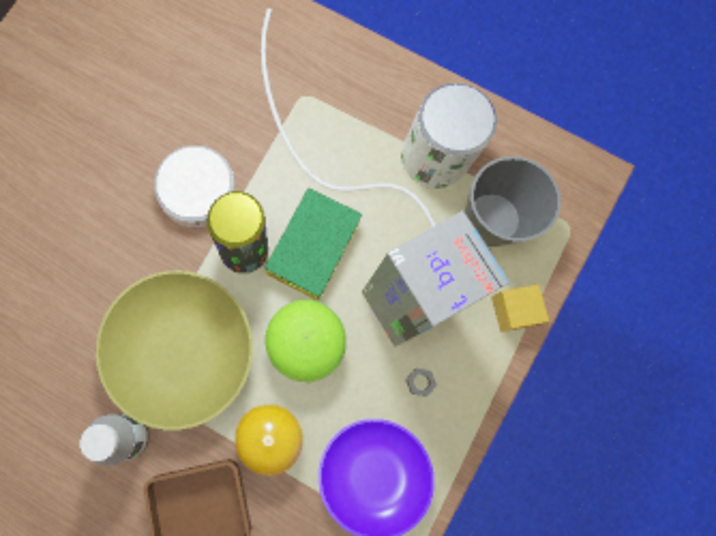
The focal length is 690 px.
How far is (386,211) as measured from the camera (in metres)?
0.76

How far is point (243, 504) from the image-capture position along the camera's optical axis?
2.157 ft

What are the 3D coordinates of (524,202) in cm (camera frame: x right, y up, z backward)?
(17.0, 6.9, -75.6)

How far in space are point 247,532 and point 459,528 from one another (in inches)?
36.00

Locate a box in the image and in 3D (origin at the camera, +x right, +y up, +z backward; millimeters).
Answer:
(431, 279), at (55, -9, -552)

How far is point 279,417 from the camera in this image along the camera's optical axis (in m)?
0.66

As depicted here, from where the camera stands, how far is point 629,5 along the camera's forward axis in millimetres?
1743

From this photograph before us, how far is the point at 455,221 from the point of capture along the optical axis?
1.847 ft

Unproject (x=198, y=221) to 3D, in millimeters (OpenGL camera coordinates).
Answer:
(-168, 48, -711)

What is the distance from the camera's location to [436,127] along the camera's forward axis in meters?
0.67

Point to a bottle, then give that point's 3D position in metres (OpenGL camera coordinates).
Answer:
[114, 440], at (-0.209, -0.148, -0.577)

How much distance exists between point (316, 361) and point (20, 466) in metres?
0.32

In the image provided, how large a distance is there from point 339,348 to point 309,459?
125mm

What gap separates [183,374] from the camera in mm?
703

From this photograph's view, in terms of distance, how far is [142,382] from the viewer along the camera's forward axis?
691mm

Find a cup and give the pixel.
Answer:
(513, 202)
